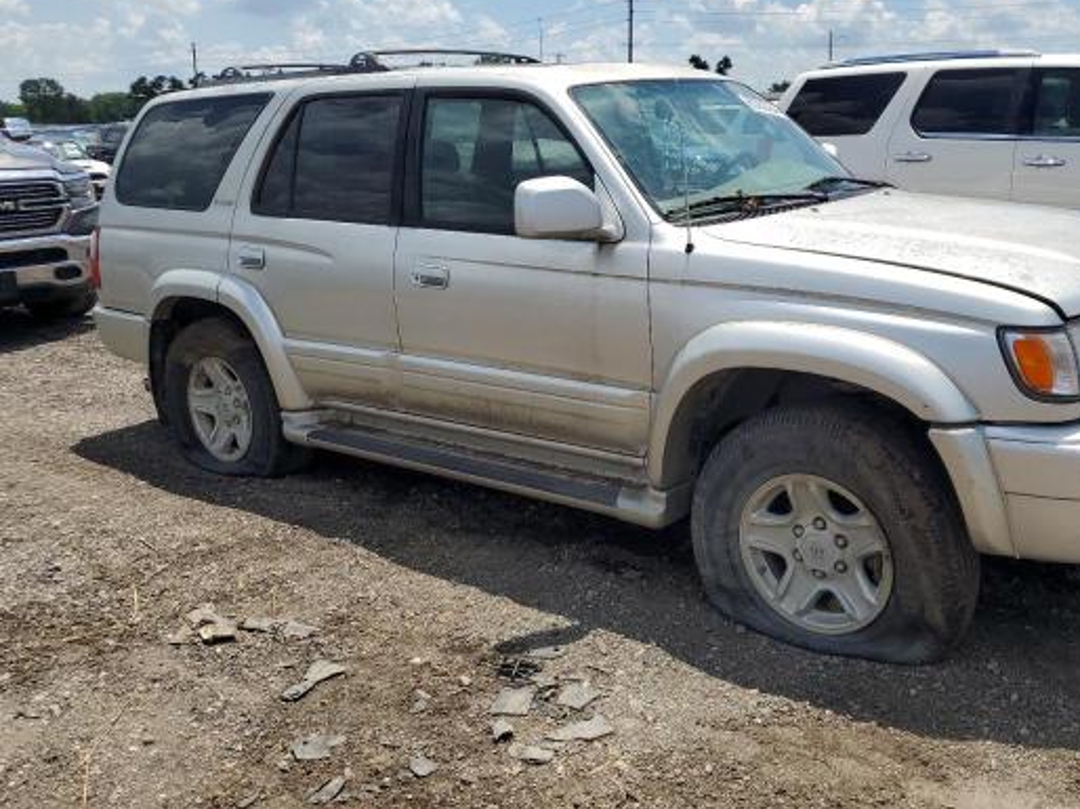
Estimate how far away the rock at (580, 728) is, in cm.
321.3
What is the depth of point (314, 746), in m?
3.20
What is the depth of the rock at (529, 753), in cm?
311.7
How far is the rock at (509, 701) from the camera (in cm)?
338.3
